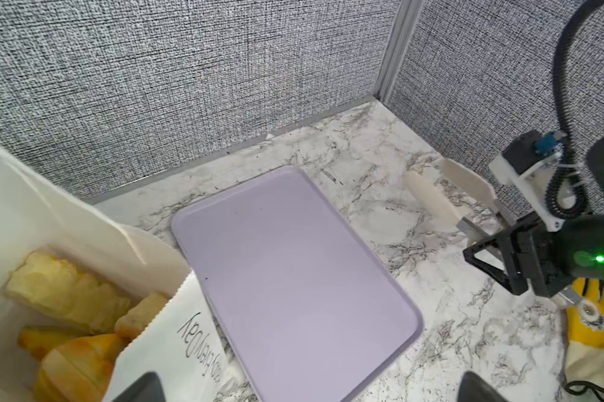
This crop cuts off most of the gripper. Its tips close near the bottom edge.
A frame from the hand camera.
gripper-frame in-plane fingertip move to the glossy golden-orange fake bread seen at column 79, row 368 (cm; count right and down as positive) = (-15.3, 8.8)
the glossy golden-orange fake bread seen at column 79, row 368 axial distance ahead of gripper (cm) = 7.9
